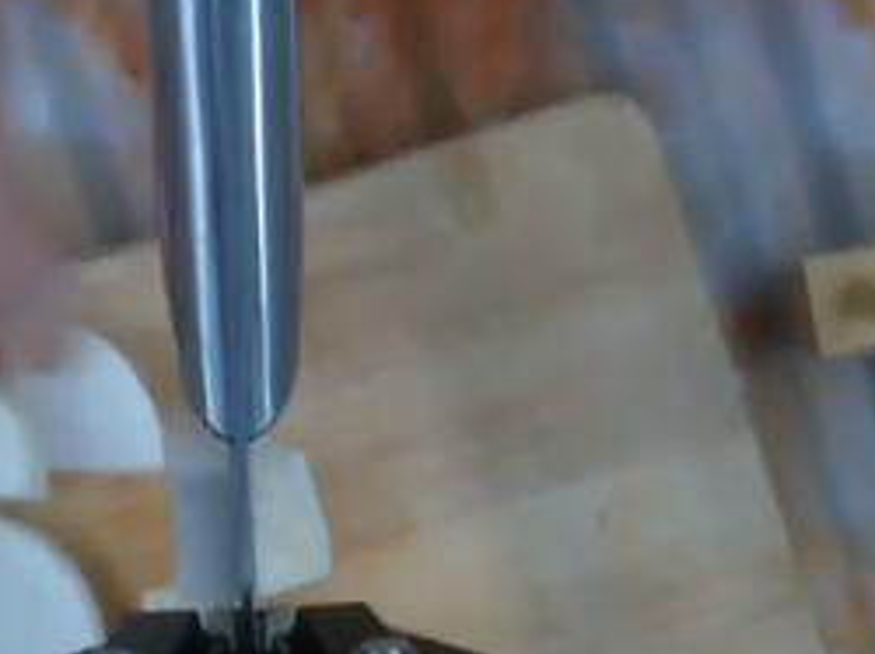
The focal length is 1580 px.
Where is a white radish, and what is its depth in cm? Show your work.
Pixel: (89, 407)
Edges: (39, 439), (145, 386)
Apparent size = √((145 - 39)² + (439 - 386)²) = 119 px
Physical size ≈ 2.6 cm
Depth = focal length × physical size / apparent size = 1580 × 2.6 / 119 = 34.5 cm
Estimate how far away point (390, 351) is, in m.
0.35
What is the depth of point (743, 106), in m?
0.37
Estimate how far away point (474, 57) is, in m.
0.36
